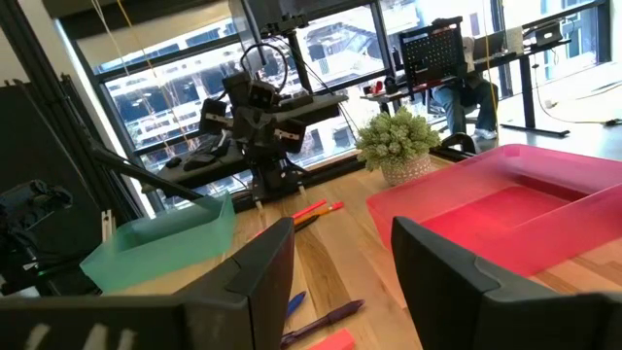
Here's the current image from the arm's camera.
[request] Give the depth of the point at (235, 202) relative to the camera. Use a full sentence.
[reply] Judging by eye, the point at (235, 202) is 74 cm from the camera.
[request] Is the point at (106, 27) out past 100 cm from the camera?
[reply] yes
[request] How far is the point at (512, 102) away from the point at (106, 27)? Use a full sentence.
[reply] The Euclidean distance from the point at (512, 102) to the point at (106, 27) measures 416 cm.
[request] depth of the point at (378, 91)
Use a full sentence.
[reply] The depth of the point at (378, 91) is 282 cm.
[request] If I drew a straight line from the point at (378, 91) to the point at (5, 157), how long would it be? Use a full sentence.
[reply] A string stretched from the point at (378, 91) to the point at (5, 157) would measure 313 cm.
